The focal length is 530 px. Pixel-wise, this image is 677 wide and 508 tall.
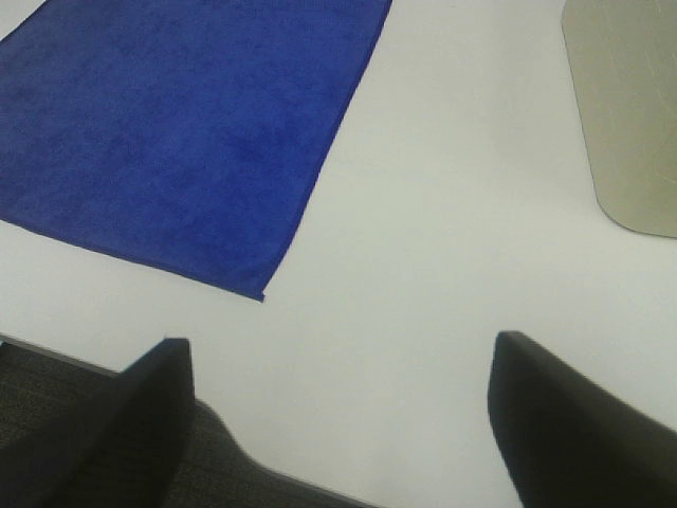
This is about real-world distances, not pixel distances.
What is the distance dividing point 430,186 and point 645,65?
0.564 feet

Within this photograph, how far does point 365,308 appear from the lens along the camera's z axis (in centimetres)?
36.3

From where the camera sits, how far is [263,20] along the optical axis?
1.750 feet

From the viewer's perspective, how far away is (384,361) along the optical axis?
34.3cm

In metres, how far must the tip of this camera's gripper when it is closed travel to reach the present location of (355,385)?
0.222

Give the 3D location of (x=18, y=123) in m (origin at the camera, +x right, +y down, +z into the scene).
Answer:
(-0.266, -0.093, 0.444)

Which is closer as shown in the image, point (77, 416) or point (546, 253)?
point (77, 416)

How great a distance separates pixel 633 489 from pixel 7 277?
398mm

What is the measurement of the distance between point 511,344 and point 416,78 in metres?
0.424

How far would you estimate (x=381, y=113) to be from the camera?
46.9 cm

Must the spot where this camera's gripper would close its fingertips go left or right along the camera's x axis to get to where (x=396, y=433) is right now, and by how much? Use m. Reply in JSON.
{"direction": "right", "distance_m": 0.034}

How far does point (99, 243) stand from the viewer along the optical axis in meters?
0.383

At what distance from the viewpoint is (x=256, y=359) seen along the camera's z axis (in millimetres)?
340

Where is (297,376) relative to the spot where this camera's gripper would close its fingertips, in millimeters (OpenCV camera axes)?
(-26, 58, 215)

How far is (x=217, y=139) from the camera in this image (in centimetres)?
44.3

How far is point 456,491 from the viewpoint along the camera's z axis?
0.992 feet

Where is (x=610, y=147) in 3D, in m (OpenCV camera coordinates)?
(0.214, -0.069, 0.420)

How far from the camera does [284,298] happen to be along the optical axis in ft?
1.198

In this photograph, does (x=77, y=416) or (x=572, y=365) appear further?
(x=572, y=365)

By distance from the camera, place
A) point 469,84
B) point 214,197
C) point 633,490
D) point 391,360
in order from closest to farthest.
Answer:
1. point 633,490
2. point 391,360
3. point 214,197
4. point 469,84

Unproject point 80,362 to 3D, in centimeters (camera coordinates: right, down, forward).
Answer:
(-16.3, 8.0, 33.7)

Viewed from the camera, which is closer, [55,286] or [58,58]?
[55,286]

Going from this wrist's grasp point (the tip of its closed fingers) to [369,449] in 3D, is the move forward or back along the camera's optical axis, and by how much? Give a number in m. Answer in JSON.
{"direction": "forward", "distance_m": 0.193}

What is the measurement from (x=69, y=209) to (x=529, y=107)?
394 mm

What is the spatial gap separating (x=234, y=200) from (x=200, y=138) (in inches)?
2.87

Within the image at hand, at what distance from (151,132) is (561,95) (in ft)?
1.200

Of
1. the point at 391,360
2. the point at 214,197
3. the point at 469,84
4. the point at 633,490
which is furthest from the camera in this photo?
the point at 469,84
